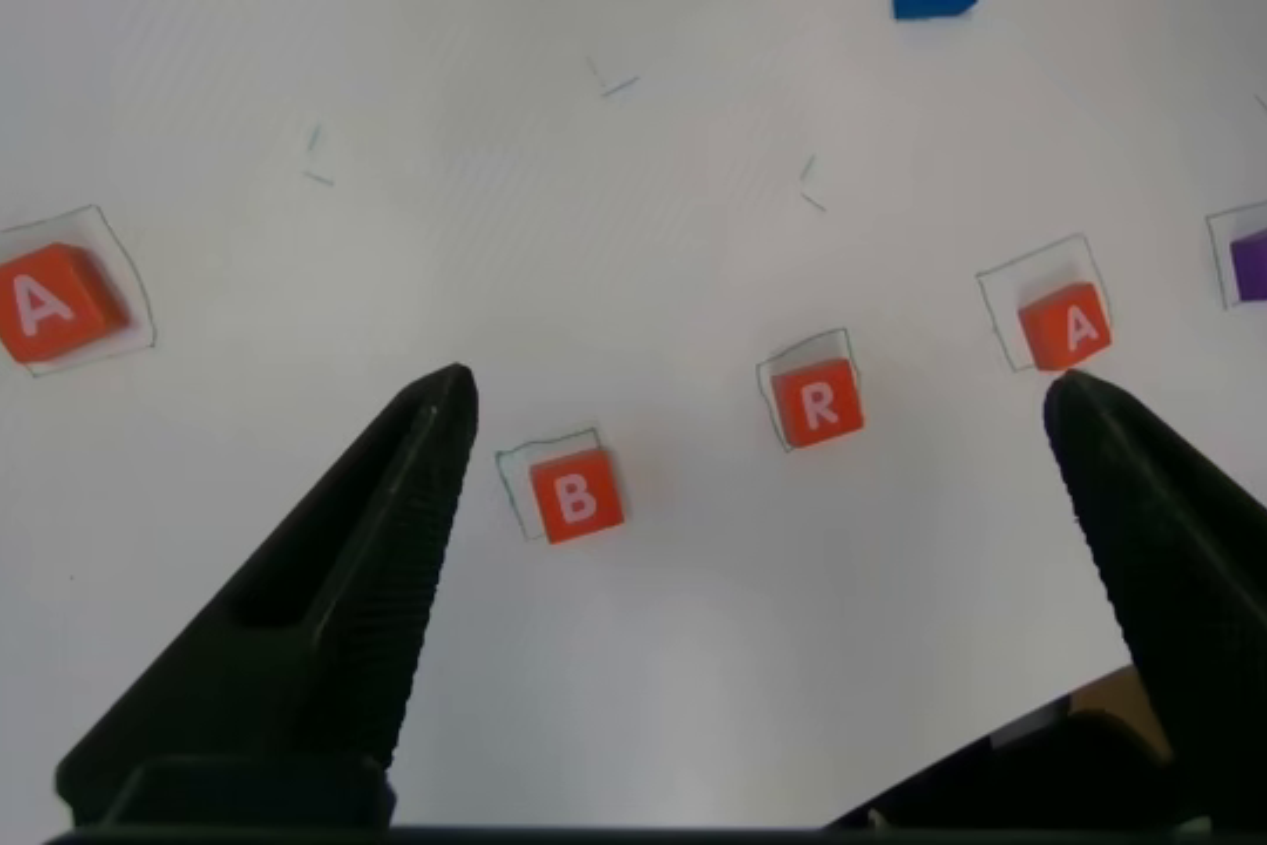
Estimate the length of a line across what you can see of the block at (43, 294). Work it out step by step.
True span: about 3.1 cm
Edge pixels: (27, 255), (67, 350)
Apparent span = sqrt((67 - 27)^2 + (350 - 255)^2) = 103 px
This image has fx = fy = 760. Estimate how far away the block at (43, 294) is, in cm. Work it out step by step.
Distance from the camera = focal length * true span / apparent span = 760 * 3.1 / 103 = 22.9 cm
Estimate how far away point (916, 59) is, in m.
0.311
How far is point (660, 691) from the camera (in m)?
0.316
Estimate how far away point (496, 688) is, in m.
0.301
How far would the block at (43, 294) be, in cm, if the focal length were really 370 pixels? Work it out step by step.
Distance from the camera = focal length * true span / apparent span = 370 * 3.1 / 103 = 11.1 cm
